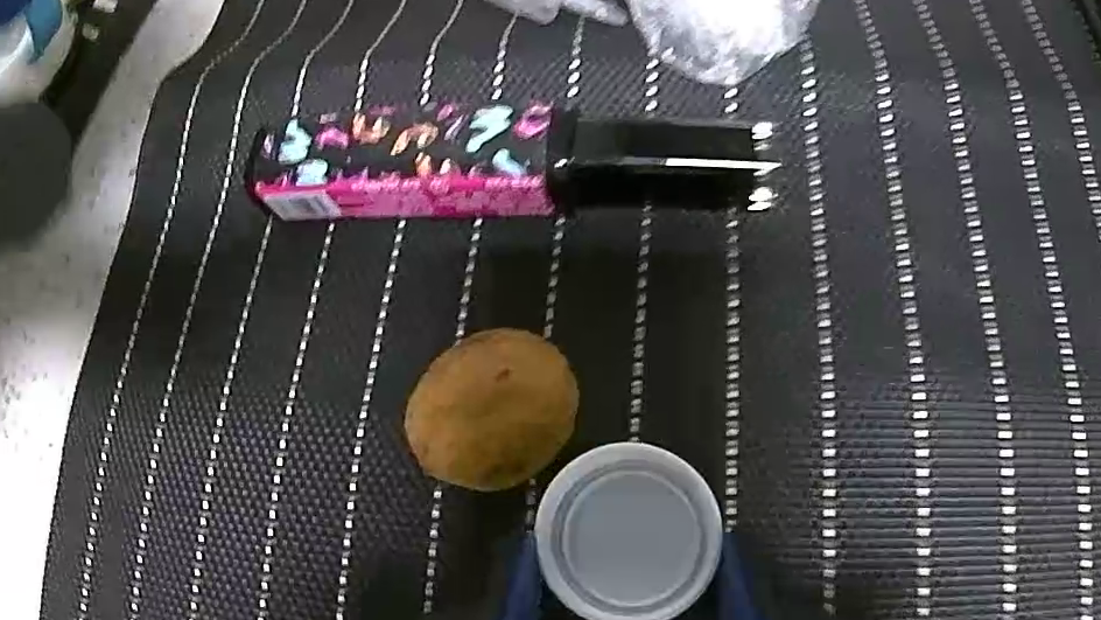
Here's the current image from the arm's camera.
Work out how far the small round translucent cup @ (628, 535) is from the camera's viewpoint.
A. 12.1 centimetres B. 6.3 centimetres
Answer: A. 12.1 centimetres
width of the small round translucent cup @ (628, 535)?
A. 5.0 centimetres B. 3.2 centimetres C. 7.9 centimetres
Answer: B. 3.2 centimetres
